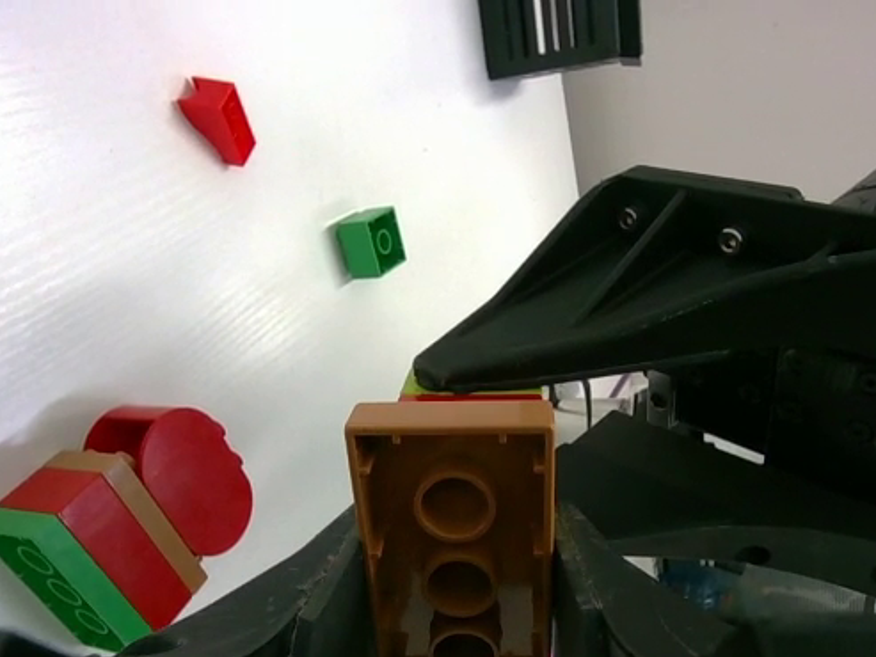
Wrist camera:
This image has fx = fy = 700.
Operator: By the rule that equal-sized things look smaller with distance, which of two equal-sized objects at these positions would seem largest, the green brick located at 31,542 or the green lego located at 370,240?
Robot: The green brick
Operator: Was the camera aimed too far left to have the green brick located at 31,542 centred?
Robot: No
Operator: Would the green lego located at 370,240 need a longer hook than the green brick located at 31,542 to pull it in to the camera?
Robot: Yes
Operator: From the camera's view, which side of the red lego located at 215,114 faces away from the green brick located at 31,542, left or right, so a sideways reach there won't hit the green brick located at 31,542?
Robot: Right
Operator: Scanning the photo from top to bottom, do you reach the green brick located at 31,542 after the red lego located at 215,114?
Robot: Yes
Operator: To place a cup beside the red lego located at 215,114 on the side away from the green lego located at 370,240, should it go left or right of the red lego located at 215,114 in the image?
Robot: Left
